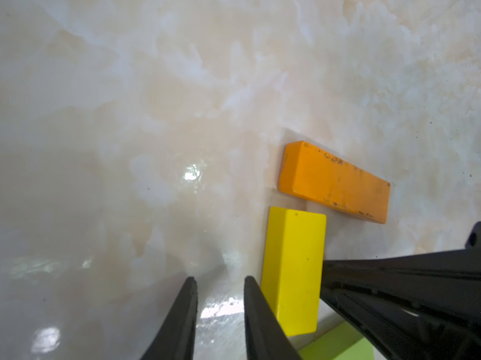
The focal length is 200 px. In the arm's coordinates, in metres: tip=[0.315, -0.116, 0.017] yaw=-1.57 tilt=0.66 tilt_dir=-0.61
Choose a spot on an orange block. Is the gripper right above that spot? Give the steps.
Orange block: at (319, 178)
Going straight down, the gripper lands at: (214, 281)
Error right in the picture: about 0.059 m
Error up in the picture: about 0.050 m
Picture right, in the arm's axes = (cos(yaw), sin(yaw)) = (cos(-1.57), sin(-1.57)) = (0.001, -1.000)
Picture up, in the arm's axes = (-sin(yaw), cos(yaw)) = (1.000, 0.001)
Move = error right * picture right + error up * picture up = 0.059 * (0.001, -1.000) + 0.050 * (1.000, 0.001) = (0.050, -0.059) m
Target = tip + move = (0.315, -0.116) + (0.050, -0.059) = (0.365, -0.175) m
Distance to move = sqrt(0.050^2 + (-0.059)^2) = 0.077 m
Lined up (within 0.02 m)? 0.077 >= 0.02, so no
